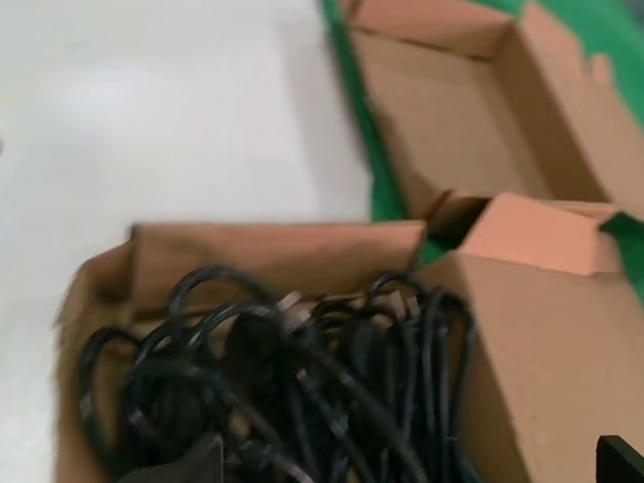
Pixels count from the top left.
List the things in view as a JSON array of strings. ["cardboard box holding cables", "black cables", "second open cardboard box", "white surface", "green surface", "black gripper fingers"]
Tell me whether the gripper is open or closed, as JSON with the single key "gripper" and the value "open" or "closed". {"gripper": "open"}
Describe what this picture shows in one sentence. An open cardboard box full of tangled black cables sits in front of the gripper, with another open cardboard box behind it and white and green surfaces around them.
What's the camera's distance to pixel [272, 234]? approx. 29.5 cm
